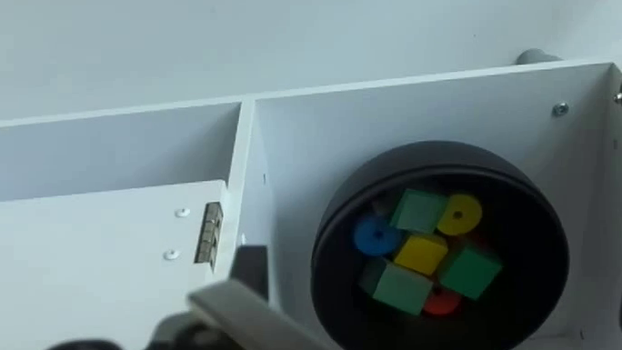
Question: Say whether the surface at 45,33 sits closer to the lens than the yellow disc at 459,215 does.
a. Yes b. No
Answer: b

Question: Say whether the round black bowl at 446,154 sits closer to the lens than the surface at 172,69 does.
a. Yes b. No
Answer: a

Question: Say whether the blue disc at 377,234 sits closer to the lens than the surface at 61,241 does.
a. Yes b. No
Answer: b

